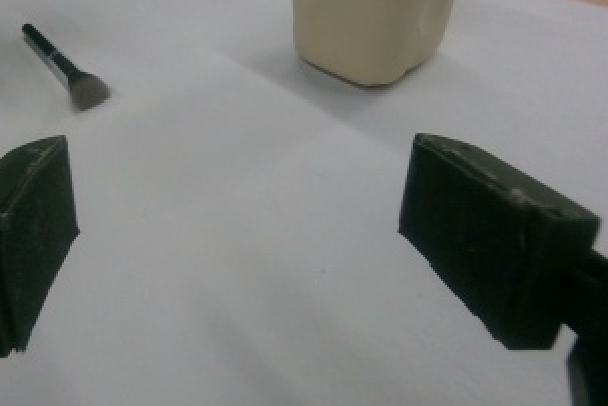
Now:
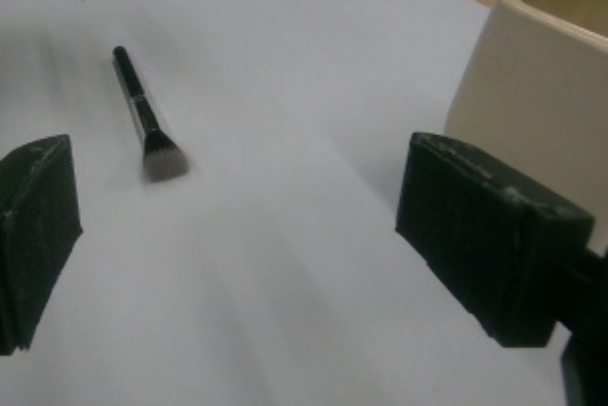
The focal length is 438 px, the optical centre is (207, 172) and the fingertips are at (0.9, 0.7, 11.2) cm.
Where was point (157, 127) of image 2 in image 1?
[74, 68]
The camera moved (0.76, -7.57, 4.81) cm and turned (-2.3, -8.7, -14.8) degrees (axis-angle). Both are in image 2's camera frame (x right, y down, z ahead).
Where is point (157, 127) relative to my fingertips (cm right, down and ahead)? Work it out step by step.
Same point in image 1: (74, 68)
Lens distortion: small
Without the rotation = (74, 68) rotated by (2.3, 8.7, 14.8) degrees = (174, 31)
Parallax in y = 31 - 127 = -96 px
Pixels from centre = 31 - 172 = -141 px
Depth = (focal length · move down - pixels from centre · move ahead) / parallax = (438 · (-7.57) - (-141) · 4.81) / (-96) = (-3315.66 - (-678.21)) / (-96) = -2637.45 / (-96) = 27.5 cm
Right of the camera = (x - centre x) · depth / focal length = (157 - 207) · 27.5 / 438 = -3.1 cm
Down from the camera = (y - centre y) · depth / focal length = (127 - 172) · 27.5 / 438 = -2.8 cm
Offset = (right, down, depth) - fingertips = (-3.1, -2.8, 27.5) - (0.9, 0.7, 11.2) = (-4.0, -3.5, 16.3) cm
Between the fingers? no
